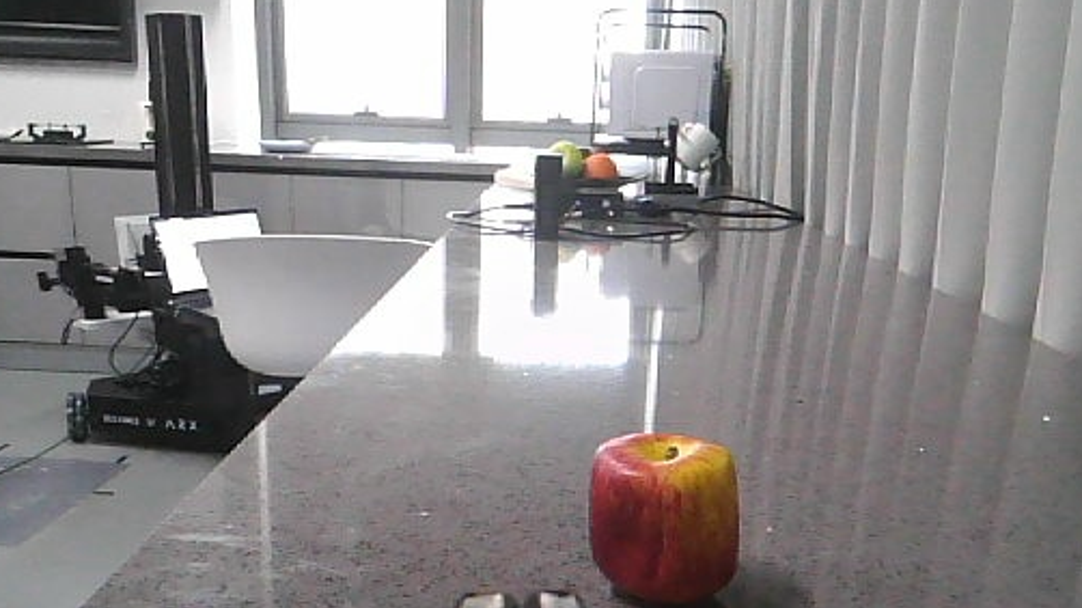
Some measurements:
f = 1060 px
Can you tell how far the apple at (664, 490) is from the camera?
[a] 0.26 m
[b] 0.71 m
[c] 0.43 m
[c] 0.43 m

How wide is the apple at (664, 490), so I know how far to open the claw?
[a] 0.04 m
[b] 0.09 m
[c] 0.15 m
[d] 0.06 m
[d] 0.06 m

